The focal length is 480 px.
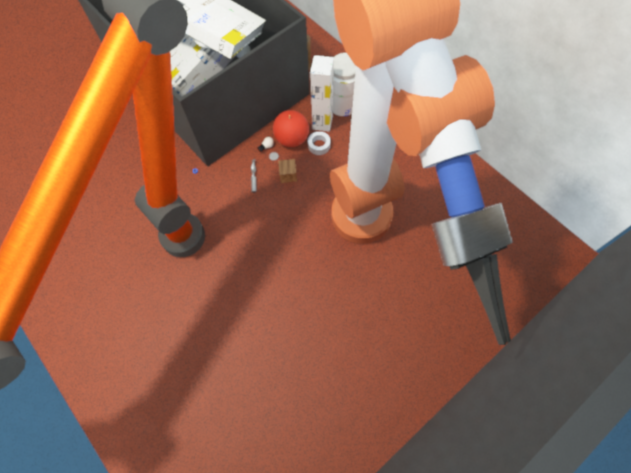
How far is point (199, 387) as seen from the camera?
86.3cm

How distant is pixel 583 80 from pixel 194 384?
3.256 feet

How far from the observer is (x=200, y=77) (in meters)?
1.029

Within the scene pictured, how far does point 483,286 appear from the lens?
23.68 inches

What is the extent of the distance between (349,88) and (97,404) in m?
0.791

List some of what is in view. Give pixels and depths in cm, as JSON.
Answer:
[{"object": "cube", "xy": [287, 171], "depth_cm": 100.4}, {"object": "box", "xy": [322, 92], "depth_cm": 96.9}]

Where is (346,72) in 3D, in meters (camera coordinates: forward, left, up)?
(0.983, -0.063, 0.336)

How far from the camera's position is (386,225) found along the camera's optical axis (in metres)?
0.950

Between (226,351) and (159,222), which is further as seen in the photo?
(226,351)

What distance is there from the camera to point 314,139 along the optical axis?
106.9 cm

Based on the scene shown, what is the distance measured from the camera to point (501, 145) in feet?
4.375

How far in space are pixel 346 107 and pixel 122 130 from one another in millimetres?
521

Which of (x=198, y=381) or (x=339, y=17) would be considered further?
(x=198, y=381)

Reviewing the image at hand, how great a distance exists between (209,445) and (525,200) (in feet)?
2.559

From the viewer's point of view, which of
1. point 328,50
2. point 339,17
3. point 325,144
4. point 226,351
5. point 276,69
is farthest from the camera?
point 328,50

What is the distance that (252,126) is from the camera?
106.2 cm

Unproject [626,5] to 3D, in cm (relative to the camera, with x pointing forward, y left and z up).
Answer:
(85.9, -54.5, 40.6)

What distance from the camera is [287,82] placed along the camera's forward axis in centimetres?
103.6
